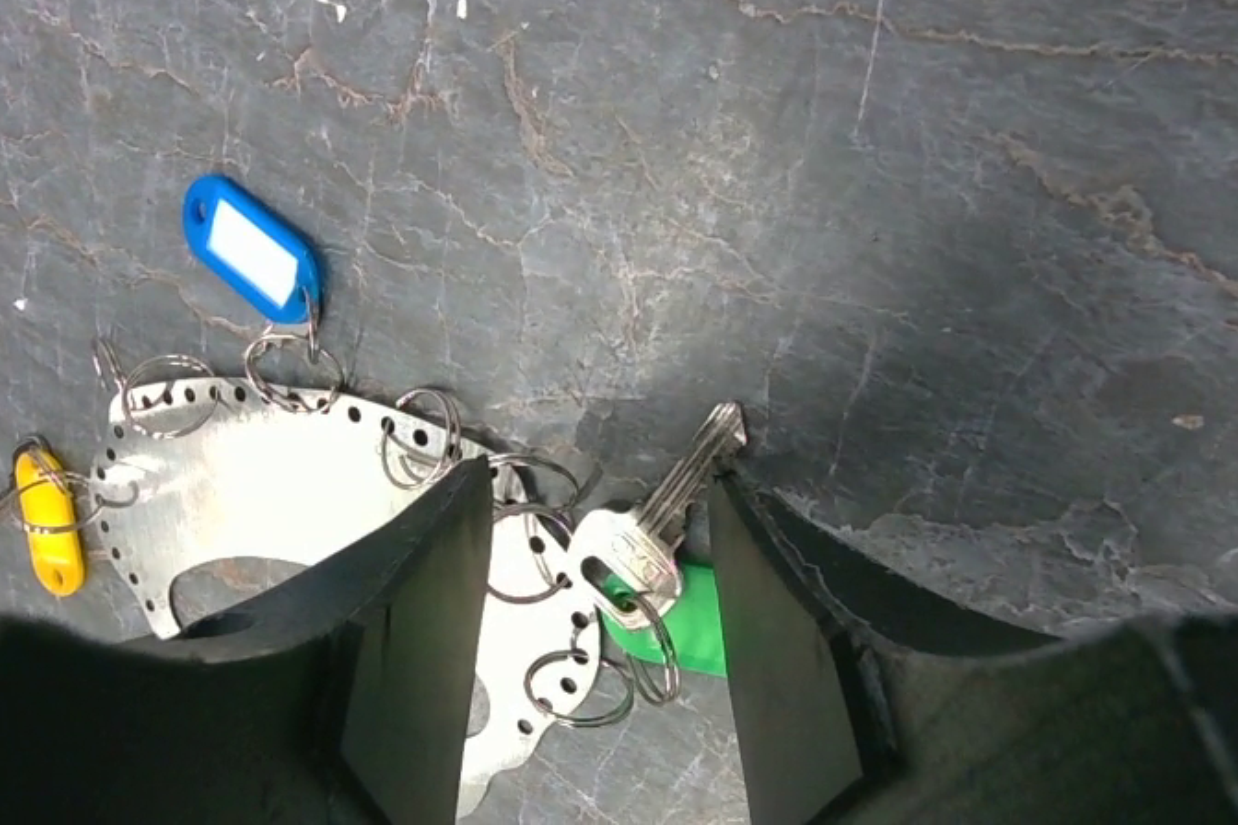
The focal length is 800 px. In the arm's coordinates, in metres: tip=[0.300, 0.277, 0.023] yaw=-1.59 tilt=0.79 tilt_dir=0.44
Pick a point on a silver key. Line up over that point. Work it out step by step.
Silver key: pixel (630, 540)
Going straight down, the gripper lands at: (629, 455)
Offset right in the image ≈ 0.002 m
Offset up in the image ≈ -0.016 m
Image right, in the arm's axes = (cos(yaw), sin(yaw)) = (cos(-1.59), sin(-1.59)) = (-0.019, -1.000)
Image up, in the arm's axes = (-sin(yaw), cos(yaw)) = (1.000, -0.019)
Move = offset right * image right + offset up * image up = 0.002 * (-0.019, -1.000) + (-0.016) * (1.000, -0.019) = (-0.016, -0.002) m
Goal = tip + move = (0.300, 0.277) + (-0.016, -0.002) = (0.284, 0.275) m
Distance to move = sqrt((-0.016)^2 + (-0.002)^2) = 0.016 m
Lined up before moving (within 0.02 m)? 0.016 < 0.02, so yes
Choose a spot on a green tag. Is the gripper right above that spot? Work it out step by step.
Green tag: pixel (689, 617)
Going straight down, the gripper lands at: (629, 455)
Offset right in the image ≈ 0.014 m
Offset up in the image ≈ -0.033 m
Image right, in the arm's axes = (cos(yaw), sin(yaw)) = (cos(-1.59), sin(-1.59)) = (-0.019, -1.000)
Image up, in the arm's axes = (-sin(yaw), cos(yaw)) = (1.000, -0.019)
Move = offset right * image right + offset up * image up = 0.014 * (-0.019, -1.000) + (-0.033) * (1.000, -0.019) = (-0.033, -0.013) m
Goal = tip + move = (0.300, 0.277) + (-0.033, -0.013) = (0.267, 0.264) m
Distance to move = sqrt((-0.033)^2 + (-0.013)^2) = 0.035 m
Lined up (within 0.02 m)? 0.035 >= 0.02, so no
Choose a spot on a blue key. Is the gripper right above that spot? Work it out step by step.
Blue key: pixel (251, 245)
Going straight down, the gripper lands at: (629, 455)
Offset right in the image ≈ -0.097 m
Offset up in the image ≈ 0.041 m
Image right, in the arm's axes = (cos(yaw), sin(yaw)) = (cos(-1.59), sin(-1.59)) = (-0.019, -1.000)
Image up, in the arm's axes = (-sin(yaw), cos(yaw)) = (1.000, -0.019)
Move = offset right * image right + offset up * image up = -0.097 * (-0.019, -1.000) + 0.041 * (1.000, -0.019) = (0.043, 0.096) m
Goal = tip + move = (0.300, 0.277) + (0.043, 0.096) = (0.343, 0.373) m
Distance to move = sqrt(0.043^2 + 0.096^2) = 0.105 m
Lined up (within 0.02 m)? 0.105 >= 0.02, so no
